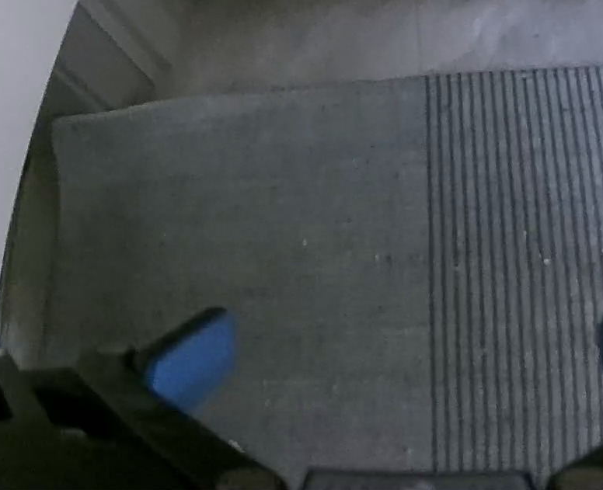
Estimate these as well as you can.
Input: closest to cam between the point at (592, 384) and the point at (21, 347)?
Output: The point at (592, 384).
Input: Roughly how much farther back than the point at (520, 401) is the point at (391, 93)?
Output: About 10 cm.
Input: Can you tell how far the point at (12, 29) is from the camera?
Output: About 37 cm.
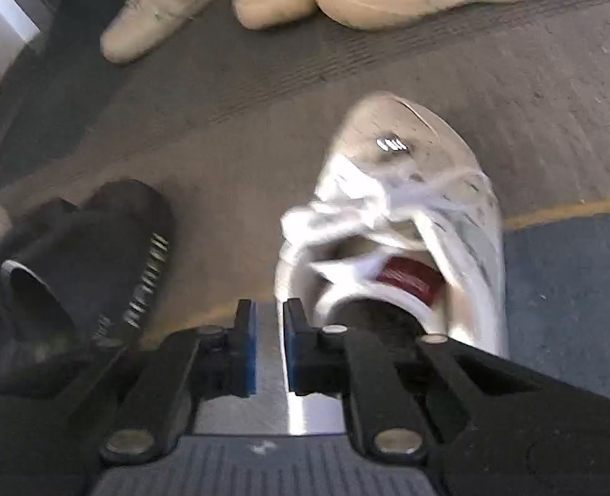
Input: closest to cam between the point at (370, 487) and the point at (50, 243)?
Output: The point at (370, 487).
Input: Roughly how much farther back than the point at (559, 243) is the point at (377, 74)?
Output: About 13 cm.
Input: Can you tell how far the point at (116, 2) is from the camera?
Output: About 85 cm.
